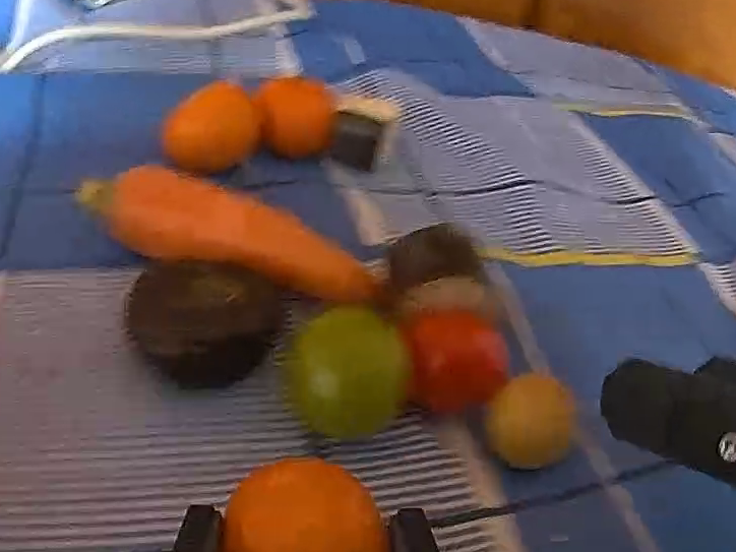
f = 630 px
Q1. Straight-line distance, the red tomato at (453, 359) to the dark round fruit at (203, 324)?
A. 14cm B. 7cm
A1. B

Q2. Please report the distance between the lens and the green fruit at (346, 370).
A. 8cm B. 15cm
A2. B

Q3. Which is farther out, the carrot or the blue checked bedspread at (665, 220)?
A. the blue checked bedspread B. the carrot
A3. A

Q4. The small dark block and the small yellow fruit at (531, 420): which of them is farther from the lens?
A. the small dark block B. the small yellow fruit
A4. A

